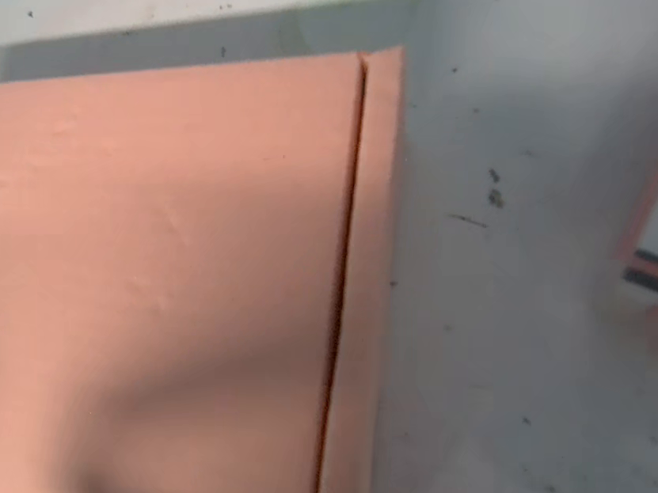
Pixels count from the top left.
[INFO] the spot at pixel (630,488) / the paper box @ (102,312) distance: 11 cm
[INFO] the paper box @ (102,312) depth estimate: 11 cm
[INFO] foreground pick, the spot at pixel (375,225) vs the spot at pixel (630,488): The spot at pixel (375,225)
